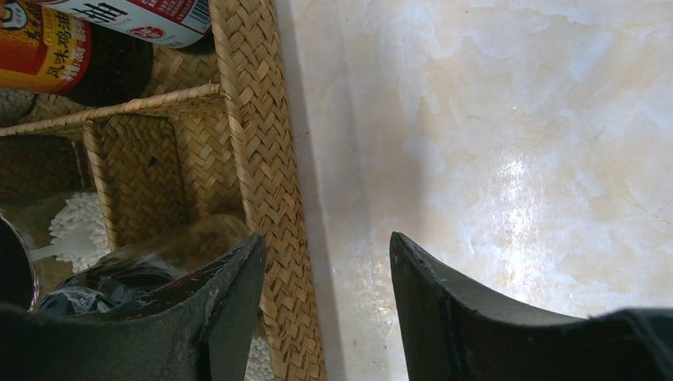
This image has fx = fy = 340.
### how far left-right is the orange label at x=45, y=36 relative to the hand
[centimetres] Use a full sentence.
Lining my fingers up with the orange label at x=45, y=36 takes a sideways move of 12.8 centimetres to the left.

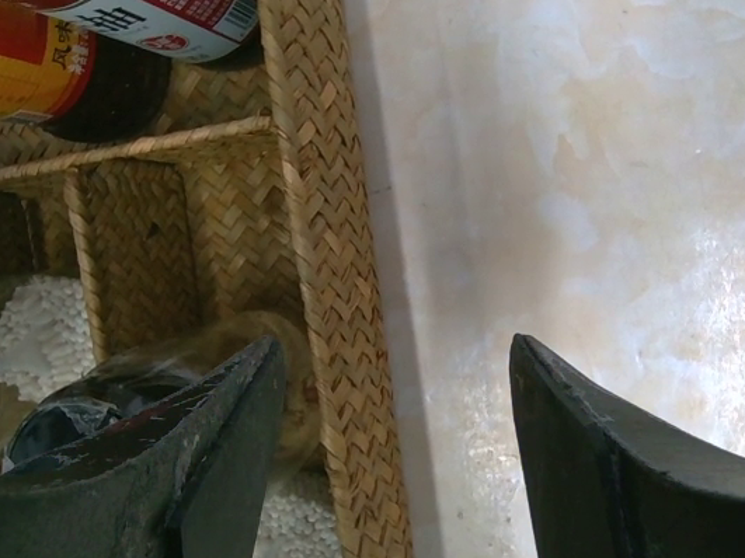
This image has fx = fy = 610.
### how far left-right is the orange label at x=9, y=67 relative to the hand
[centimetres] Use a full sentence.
Lining my fingers up with the orange label at x=9, y=67 takes a sideways move of 12.4 centimetres to the left.

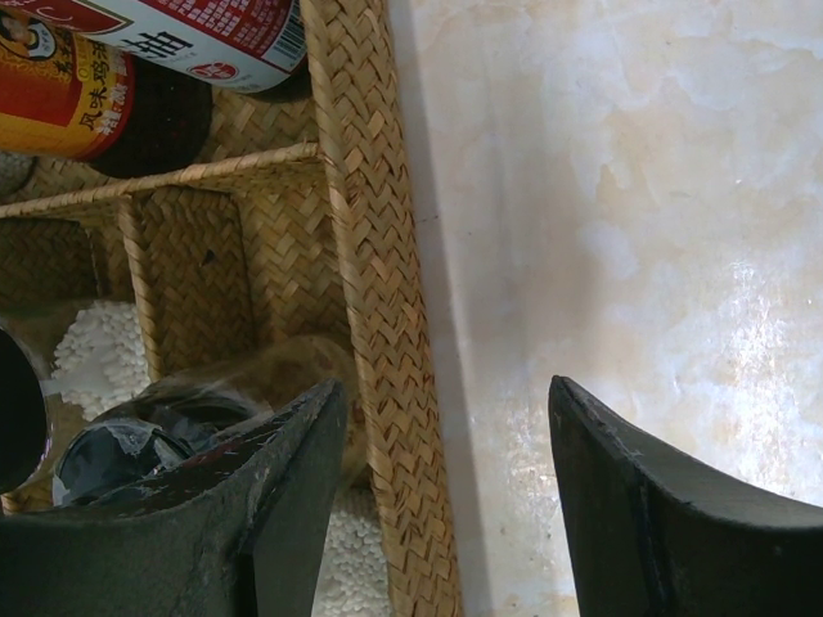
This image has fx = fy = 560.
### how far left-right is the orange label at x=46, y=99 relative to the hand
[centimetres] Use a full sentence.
Lining my fingers up with the orange label at x=46, y=99 takes a sideways move of 12.8 centimetres to the left.

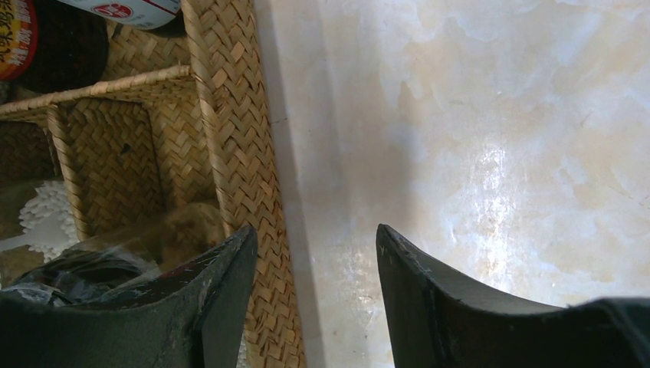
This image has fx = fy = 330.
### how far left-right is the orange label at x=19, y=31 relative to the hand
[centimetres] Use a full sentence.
Lining my fingers up with the orange label at x=19, y=31 takes a sideways move of 14.4 centimetres to the left.

